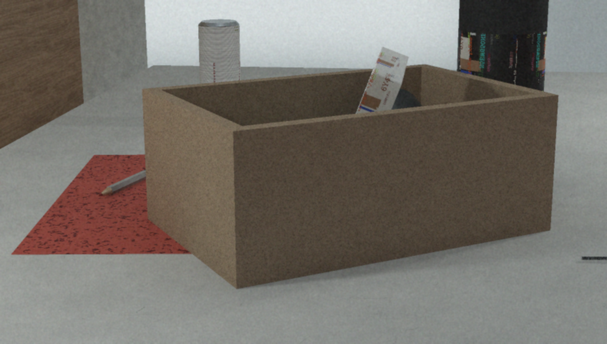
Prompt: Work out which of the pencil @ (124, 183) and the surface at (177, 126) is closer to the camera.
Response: The surface at (177, 126)

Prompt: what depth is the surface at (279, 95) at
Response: About 949 millimetres

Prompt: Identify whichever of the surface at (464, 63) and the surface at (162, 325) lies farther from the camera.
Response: The surface at (464, 63)

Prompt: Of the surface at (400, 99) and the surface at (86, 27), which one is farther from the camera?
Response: The surface at (86, 27)

